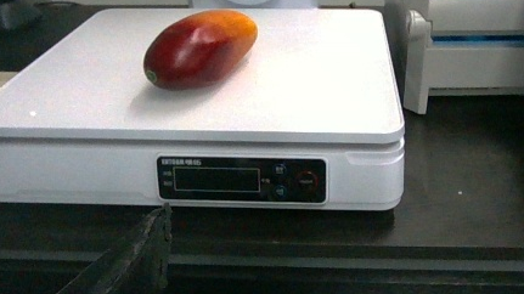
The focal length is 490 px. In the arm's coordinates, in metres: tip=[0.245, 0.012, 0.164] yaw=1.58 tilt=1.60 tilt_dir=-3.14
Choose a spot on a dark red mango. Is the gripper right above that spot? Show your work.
Dark red mango: at (199, 47)
Going straight down, the gripper lands: below the picture
Offset right in the picture: about -0.111 m
Offset up in the picture: about 0.298 m
Picture right, in the arm's axes = (cos(yaw), sin(yaw)) = (cos(1.58), sin(1.58)) = (-0.009, 1.000)
Picture up, in the arm's axes = (-sin(yaw), cos(yaw)) = (-1.000, -0.009)
Move = offset right * picture right + offset up * picture up = -0.111 * (-0.009, 1.000) + 0.298 * (-1.000, -0.009) = (-0.297, -0.114) m
Target = tip + move = (0.245, 0.012) + (-0.297, -0.114) = (-0.052, -0.102) m
Distance to move = sqrt((-0.297)^2 + (-0.114)^2) = 0.318 m
Lined up (within 0.02 m)? 0.318 >= 0.02, so no
